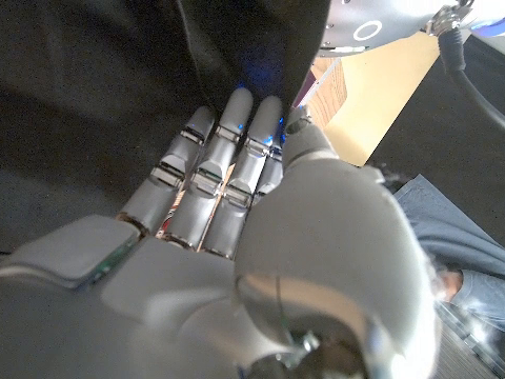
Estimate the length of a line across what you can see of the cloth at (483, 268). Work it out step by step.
Real size ≈ 24.8 cm
Edges: (454, 304), (501, 246)
Size in pixels = √((501 - 454)² + (304 - 246)²) = 75 px
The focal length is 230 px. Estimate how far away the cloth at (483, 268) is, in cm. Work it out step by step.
Distance from the camera = focal length · real size / size in pixels = 230 · 24.8 / 75 = 76.1 cm
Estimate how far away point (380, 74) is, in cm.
151.0
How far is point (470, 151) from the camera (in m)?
1.317
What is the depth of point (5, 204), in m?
0.188
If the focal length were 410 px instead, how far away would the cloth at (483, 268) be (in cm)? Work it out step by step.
Distance from the camera = focal length · real size / size in pixels = 410 · 24.8 / 75 = 135.6 cm
